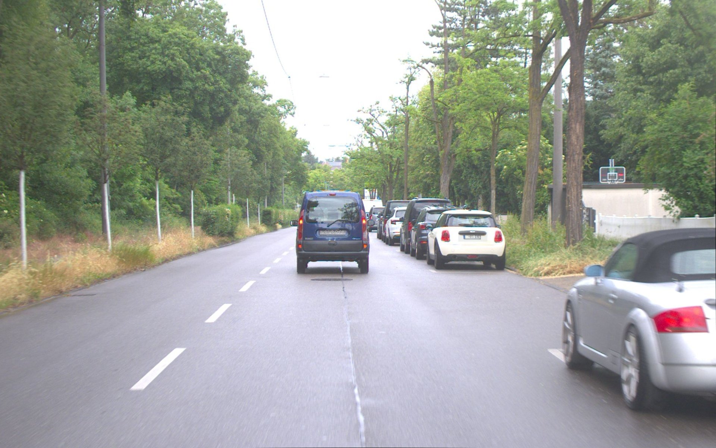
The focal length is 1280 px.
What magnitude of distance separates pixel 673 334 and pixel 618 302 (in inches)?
52.2

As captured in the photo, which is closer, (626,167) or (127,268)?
(127,268)

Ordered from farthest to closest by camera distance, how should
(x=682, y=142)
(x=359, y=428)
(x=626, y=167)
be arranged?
(x=626, y=167), (x=682, y=142), (x=359, y=428)

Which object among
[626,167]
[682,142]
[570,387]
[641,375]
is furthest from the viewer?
[626,167]

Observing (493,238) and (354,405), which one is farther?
(493,238)

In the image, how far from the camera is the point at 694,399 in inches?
355

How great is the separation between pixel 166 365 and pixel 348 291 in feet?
34.2

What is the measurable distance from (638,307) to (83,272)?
17356 mm

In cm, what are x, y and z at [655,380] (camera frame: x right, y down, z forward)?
(209, 112, 891)

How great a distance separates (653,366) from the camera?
29.6 ft

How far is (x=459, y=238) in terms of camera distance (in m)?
30.6

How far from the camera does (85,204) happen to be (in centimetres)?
5785

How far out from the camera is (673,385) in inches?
350

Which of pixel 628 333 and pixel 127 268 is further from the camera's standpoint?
pixel 127 268

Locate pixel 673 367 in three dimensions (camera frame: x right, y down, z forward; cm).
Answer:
(221, 102, 890)

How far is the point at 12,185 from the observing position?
149ft

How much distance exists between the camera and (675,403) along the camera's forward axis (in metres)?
9.09

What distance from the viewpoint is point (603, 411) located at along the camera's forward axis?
9.52 meters

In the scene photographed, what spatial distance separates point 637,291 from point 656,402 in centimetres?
108

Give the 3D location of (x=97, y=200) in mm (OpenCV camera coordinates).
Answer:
(-13476, -977, 66811)

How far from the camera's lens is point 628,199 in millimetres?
45909

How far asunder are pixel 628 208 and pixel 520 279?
20.4 m

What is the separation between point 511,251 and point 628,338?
20.7 metres
